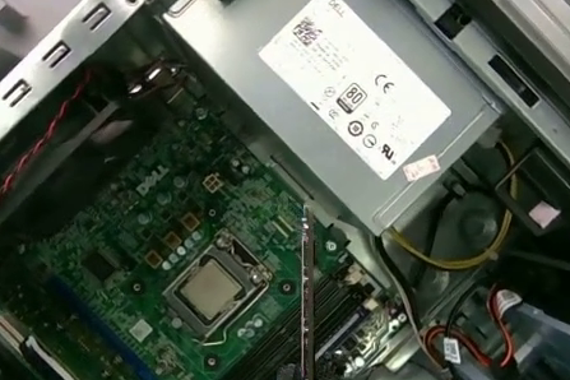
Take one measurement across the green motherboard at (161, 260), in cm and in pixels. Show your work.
Real span: about 19.2 cm
Endpoints: (41, 377), (262, 163)
Span in pixels = sqrt((262 - 41)^2 + (377 - 163)^2) = 308 px
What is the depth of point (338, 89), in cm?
21.8
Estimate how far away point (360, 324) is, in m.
0.355
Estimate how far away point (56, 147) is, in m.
0.213
